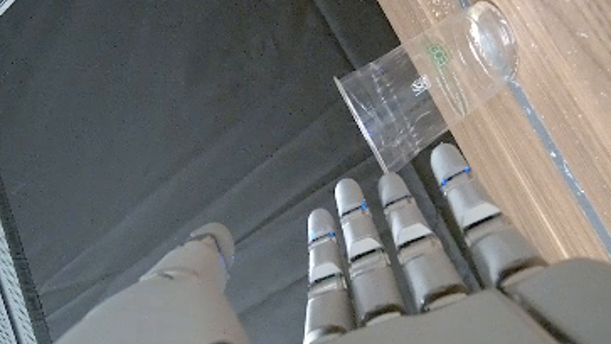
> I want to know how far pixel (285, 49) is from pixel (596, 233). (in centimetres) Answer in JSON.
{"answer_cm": 53.4}
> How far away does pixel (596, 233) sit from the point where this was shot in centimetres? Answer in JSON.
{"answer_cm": 28.0}
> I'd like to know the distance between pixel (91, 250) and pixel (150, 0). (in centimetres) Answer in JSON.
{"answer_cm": 47.3}
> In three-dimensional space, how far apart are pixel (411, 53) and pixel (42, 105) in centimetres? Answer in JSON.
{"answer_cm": 86.5}
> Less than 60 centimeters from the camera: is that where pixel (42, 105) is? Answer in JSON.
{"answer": false}
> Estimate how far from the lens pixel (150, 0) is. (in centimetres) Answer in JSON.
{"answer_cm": 81.3}
